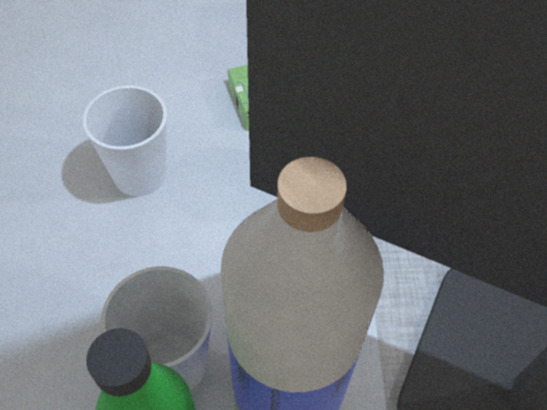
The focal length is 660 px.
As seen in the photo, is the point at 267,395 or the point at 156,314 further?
the point at 156,314

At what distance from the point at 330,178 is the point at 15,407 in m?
0.39

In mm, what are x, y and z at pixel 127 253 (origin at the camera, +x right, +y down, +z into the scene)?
(-137, 45, 621)

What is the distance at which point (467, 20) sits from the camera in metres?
0.30

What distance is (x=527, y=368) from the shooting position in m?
0.52

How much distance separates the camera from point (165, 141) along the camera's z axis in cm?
61.5

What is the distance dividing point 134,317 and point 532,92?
13.51 inches

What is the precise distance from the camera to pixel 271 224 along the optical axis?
0.31 meters

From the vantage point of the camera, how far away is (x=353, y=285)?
32.4cm

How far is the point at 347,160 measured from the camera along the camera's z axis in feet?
1.40

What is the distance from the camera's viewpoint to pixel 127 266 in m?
0.61

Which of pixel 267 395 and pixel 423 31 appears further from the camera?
pixel 267 395

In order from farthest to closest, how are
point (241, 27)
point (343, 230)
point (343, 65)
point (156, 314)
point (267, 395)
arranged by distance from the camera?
point (241, 27), point (156, 314), point (267, 395), point (343, 65), point (343, 230)

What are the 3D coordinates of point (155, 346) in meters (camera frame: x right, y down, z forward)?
(-0.102, 0.122, 0.568)

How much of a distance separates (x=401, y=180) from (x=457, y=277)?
8.67 inches

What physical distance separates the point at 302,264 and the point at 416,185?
0.14 metres

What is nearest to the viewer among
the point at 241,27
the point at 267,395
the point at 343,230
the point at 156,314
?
the point at 343,230

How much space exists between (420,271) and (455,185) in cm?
23.2

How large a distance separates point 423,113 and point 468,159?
4.0 centimetres

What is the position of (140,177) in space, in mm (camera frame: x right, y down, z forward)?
(-125, -26, 622)

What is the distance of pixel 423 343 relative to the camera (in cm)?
56.7

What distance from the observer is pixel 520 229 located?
1.318 ft

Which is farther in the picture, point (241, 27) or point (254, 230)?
point (241, 27)
